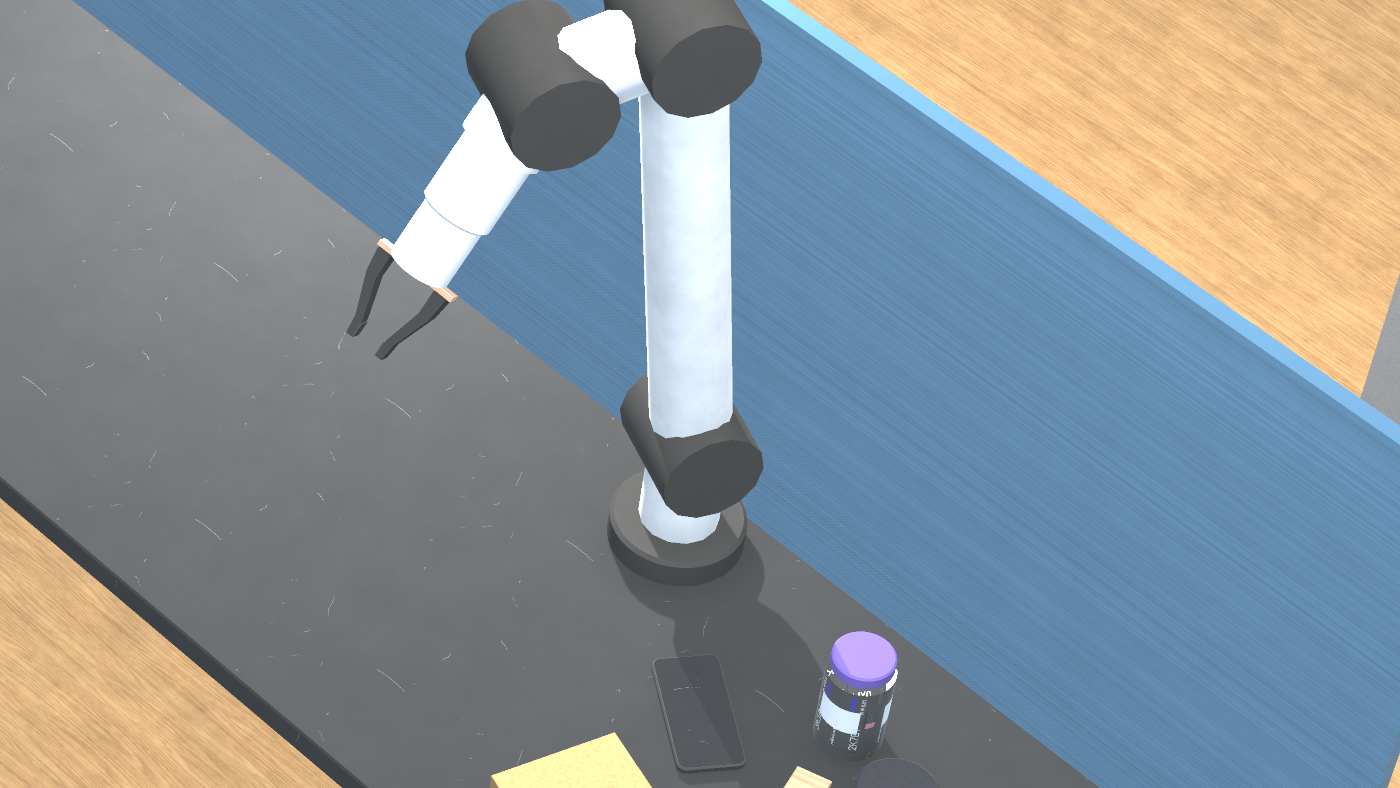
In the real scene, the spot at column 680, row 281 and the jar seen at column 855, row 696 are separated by 0.4 meters, point to point.
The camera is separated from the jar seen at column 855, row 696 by 4.2 meters.
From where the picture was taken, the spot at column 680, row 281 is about 4.1 meters away.
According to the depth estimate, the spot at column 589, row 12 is 4.5 meters from the camera.
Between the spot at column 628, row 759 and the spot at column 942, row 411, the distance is 0.5 meters.
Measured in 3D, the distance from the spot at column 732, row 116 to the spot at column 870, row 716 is 0.7 meters.
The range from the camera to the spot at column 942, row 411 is 4.5 meters.
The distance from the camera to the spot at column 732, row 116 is 4.5 meters.
